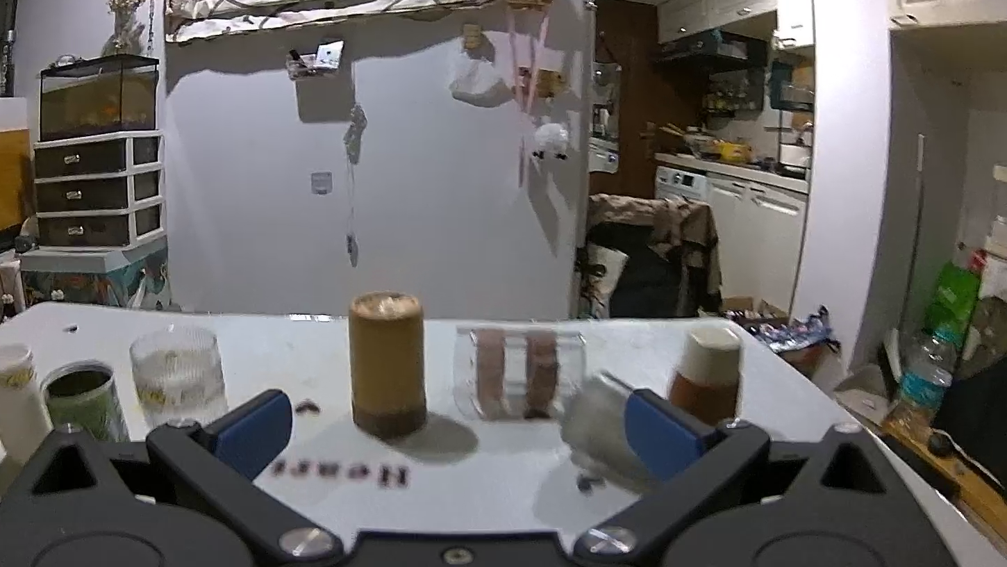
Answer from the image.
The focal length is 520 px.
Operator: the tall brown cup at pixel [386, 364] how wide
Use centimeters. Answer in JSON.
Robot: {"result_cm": 6.6}
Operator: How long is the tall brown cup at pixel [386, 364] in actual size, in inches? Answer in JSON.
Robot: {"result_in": 5.3}
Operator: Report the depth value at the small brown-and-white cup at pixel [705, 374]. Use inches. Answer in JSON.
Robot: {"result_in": 16.0}
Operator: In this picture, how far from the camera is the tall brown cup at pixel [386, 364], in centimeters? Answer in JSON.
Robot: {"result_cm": 43.6}
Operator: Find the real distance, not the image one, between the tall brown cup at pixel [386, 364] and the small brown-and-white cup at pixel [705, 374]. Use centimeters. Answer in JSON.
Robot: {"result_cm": 27.7}
